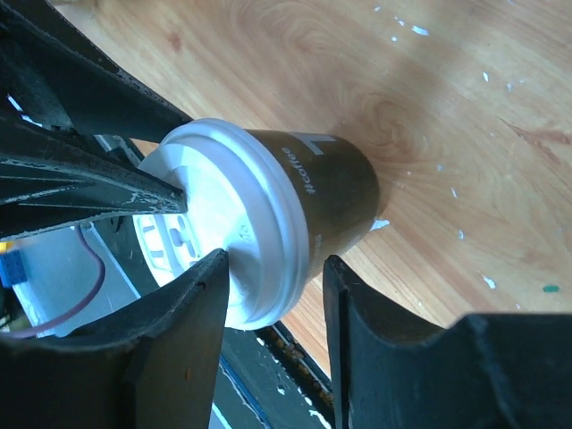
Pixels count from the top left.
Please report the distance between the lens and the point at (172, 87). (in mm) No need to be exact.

314 millimeters or so.

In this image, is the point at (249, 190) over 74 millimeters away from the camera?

Yes.

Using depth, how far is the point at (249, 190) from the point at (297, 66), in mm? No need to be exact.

~130 millimeters

